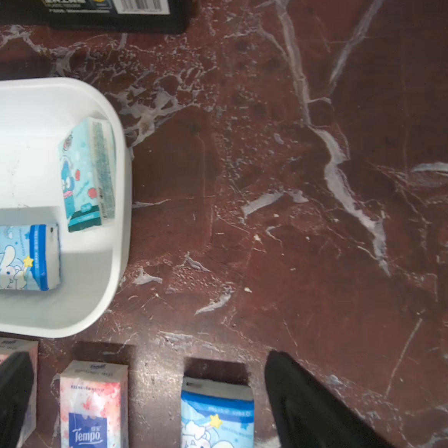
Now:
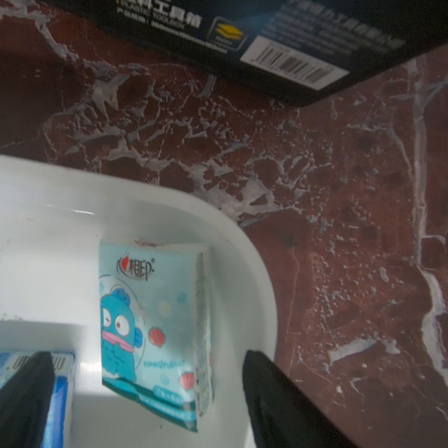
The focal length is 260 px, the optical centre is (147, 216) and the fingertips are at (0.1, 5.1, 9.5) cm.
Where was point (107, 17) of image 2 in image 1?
[49, 17]
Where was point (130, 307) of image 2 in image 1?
[69, 168]
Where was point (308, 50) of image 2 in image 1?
out of view
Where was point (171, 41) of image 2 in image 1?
[83, 18]
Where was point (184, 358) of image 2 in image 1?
[88, 179]
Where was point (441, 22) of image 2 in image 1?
out of view
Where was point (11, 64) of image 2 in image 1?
[13, 64]
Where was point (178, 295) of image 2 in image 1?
[81, 143]
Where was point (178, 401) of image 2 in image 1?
[89, 207]
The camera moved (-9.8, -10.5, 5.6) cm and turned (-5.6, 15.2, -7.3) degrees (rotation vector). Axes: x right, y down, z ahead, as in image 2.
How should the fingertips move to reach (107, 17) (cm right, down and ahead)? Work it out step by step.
Same point in image 1: (49, 17)
Lens distortion: small
Without the rotation = (49, 17) rotated by (5.6, -15.2, 7.3) degrees = (-19, -80)
Disparity in x = -19 - 107 = -126 px
Pixels from centre = -19 - 147 = -166 px
Depth = (focal length × move right - pixels from centre × move ahead) / disparity = (260 × (-9.8) - (-166) × 5.6) / (-126) = (-2548 - (-929.6)) / (-126) = -1618.4 / (-126) = 12.8 cm
Right of the camera ≈ -2.0 cm
Down from the camera ≈ -9.1 cm
Offset = (right, down, depth) - fingertips = (-2.0, -9.1, 12.8) - (0.1, 5.1, 9.5) = (-2.1, -14.2, 3.3) cm
If I closed now, would that point be between the fingertips? no
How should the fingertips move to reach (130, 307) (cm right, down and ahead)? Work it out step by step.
Same point in image 1: (69, 168)
Lens distortion: small
Without the rotation = (69, 168) rotated by (5.6, -15.2, 7.3) degrees = (-8, 117)
Disparity in y = 117 - 307 = -190 px
Pixels from centre = 117 - 216 = -99 px
Depth = (focal length × move down - pixels from centre × move ahead) / disparity = (260 × (-10.5) - (-99) × 5.6) / (-190) = (-2730 - (-554.4)) / (-190) = -2175.6 / (-190) = 11.5 cm
Right of the camera ≈ -0.7 cm
Down from the camera ≈ 3.7 cm
Offset = (right, down, depth) - fingertips = (-0.7, 3.7, 11.5) - (0.1, 5.1, 9.5) = (-0.8, -1.4, 2.0) cm
If I closed now, would that point be between the fingertips? no
